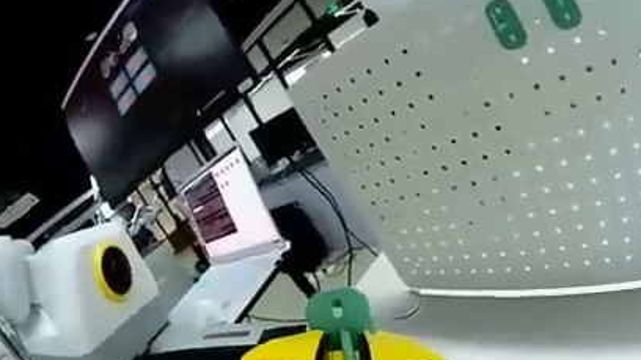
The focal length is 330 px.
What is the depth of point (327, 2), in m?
3.519
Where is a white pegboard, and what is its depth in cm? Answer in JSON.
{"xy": [624, 151], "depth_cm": 21.2}
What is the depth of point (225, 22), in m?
0.506
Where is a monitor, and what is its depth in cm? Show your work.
Position in the image: (230, 216)
Edge pixels: (206, 166), (246, 253)
Size in the image = sqrt((246 - 206)**2 + (253 - 166)**2) = 96 px
Physical size ~ 23.2 cm
Distance from the camera = focal length * physical size / size in the image = 330 * 23.2 / 96 = 79.8 cm
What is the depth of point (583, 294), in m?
0.302
